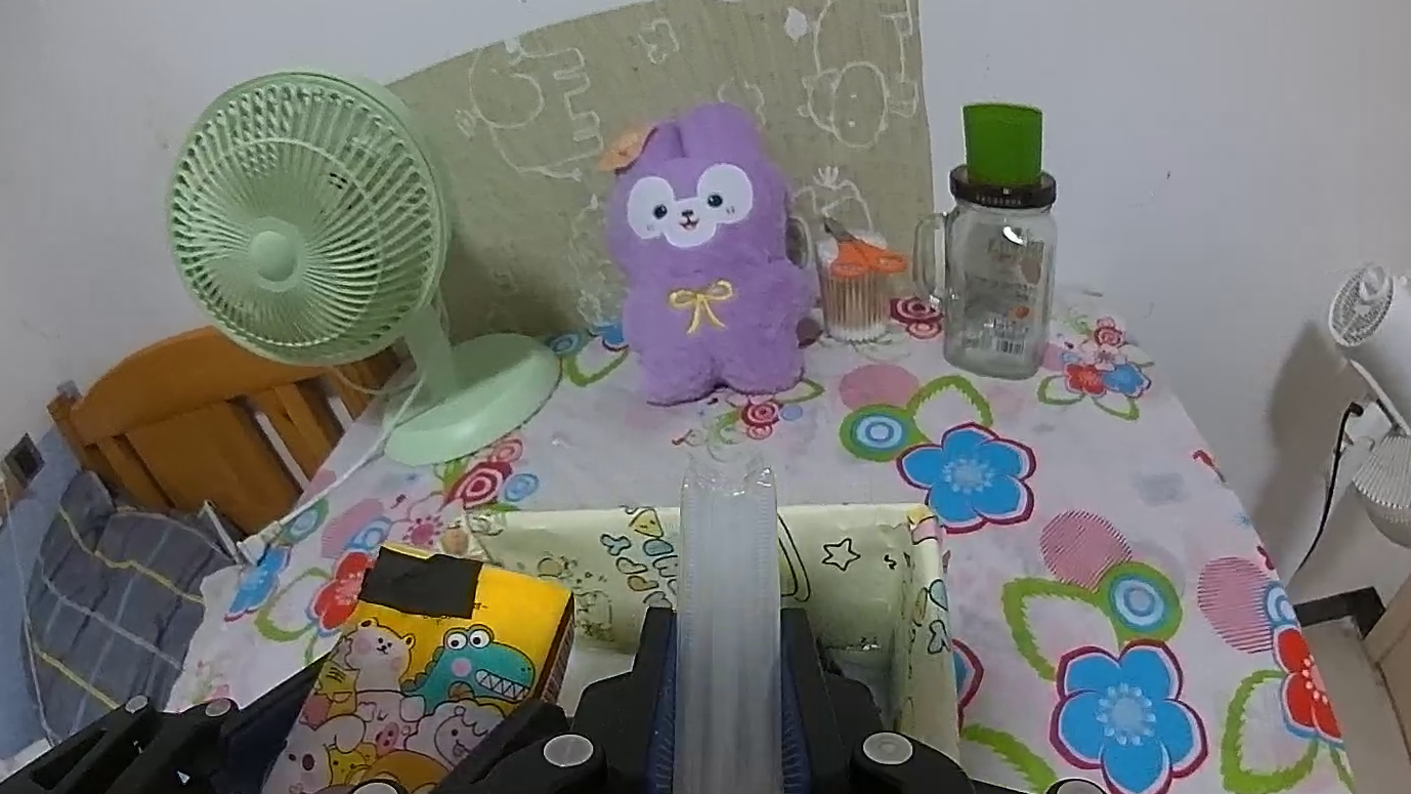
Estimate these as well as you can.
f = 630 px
Q: If a torch held at the camera lights two identical objects, which ends up lit more strongly, the yellow snack pack or the purple plush toy?
A: The yellow snack pack
Q: Putting the yellow snack pack and the purple plush toy in a lunchbox without changing their sideways order in the image, on which side does the yellow snack pack end up: right or left?
A: Left
Q: Project the centers of the purple plush toy and the yellow snack pack onto the image's horizontal axis. Which end of the resulting interval, left or right, comes from the purple plush toy?
A: Right
Q: A robot reported the yellow snack pack as the more distant object compared with the purple plush toy. Was that report accurate?
A: No
